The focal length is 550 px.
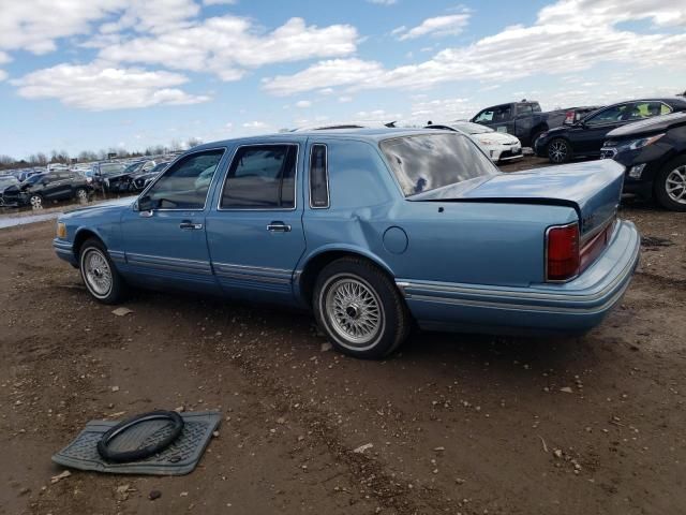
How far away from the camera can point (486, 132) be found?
15516mm

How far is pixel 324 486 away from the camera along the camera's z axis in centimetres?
264

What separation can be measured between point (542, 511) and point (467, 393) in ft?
3.43

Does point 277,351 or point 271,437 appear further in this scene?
point 277,351

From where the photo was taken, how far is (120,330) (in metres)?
5.00

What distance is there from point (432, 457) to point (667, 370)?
1.74 metres

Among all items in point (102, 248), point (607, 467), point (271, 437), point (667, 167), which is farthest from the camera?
point (667, 167)

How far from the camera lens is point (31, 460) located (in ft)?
10.1

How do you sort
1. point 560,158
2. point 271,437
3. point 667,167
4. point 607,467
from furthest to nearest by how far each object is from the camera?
point 560,158, point 667,167, point 271,437, point 607,467

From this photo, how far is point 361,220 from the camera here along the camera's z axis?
3.60m

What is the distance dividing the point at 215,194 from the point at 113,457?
217 cm

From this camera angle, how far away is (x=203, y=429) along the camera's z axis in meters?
3.22

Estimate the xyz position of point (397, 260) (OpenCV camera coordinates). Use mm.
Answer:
(339, 17, 3443)

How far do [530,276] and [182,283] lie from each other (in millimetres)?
3025

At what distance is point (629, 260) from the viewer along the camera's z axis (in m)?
3.59

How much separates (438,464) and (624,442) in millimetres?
954

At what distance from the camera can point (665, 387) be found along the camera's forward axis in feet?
10.7

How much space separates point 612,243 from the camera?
3752 millimetres

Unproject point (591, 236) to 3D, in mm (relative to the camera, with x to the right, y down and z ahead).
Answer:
(1471, -124, 3256)

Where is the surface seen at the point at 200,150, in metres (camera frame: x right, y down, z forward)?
(-1.20, -0.90, 4.63)

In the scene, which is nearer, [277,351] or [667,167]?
[277,351]

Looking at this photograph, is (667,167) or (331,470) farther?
(667,167)

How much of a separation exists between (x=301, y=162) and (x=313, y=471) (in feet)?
7.08
